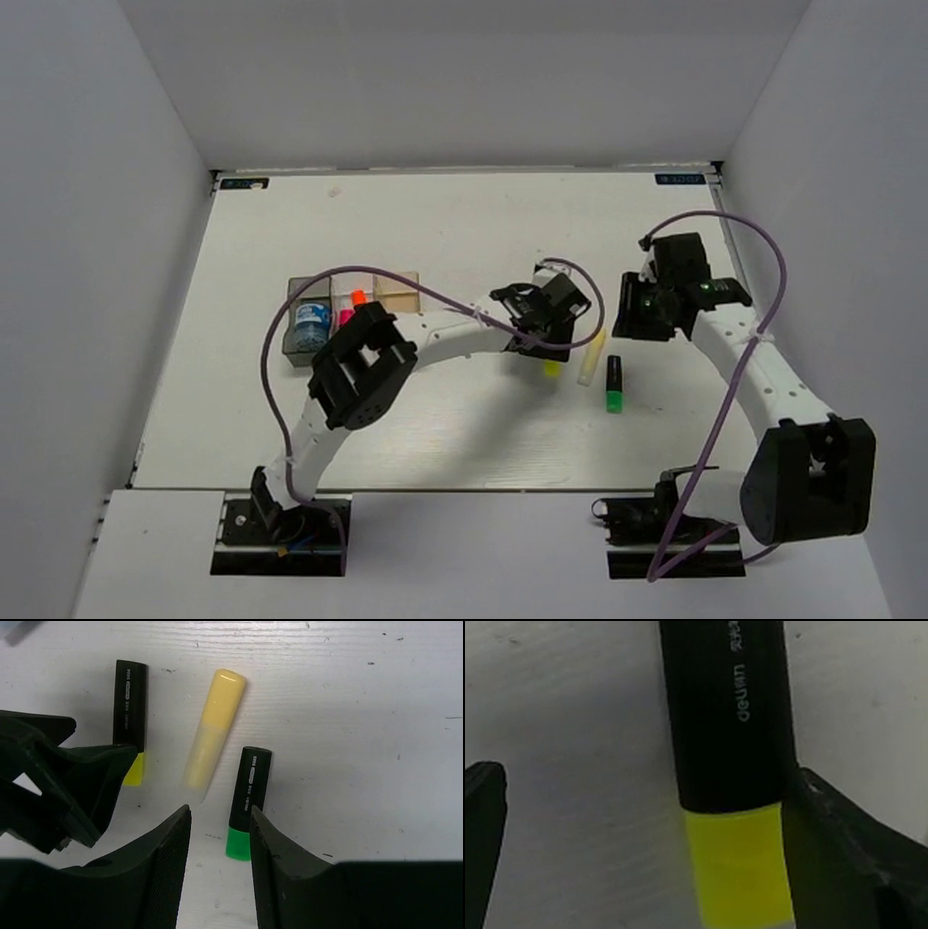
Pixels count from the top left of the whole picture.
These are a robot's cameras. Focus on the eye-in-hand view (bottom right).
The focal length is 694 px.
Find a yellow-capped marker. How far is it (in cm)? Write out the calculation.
Pixel: (721, 713)
Opposite edges: (667, 701), (787, 688)
Apparent size = √((787 − 667)² + (701 − 688)²) = 121 px
True size ≈ 2.5 cm
Depth = focal length × true size / apparent size = 694 × 2.5 / 121 = 14.3 cm
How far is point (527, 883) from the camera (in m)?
0.17
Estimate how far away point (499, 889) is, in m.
0.17
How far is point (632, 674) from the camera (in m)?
0.15
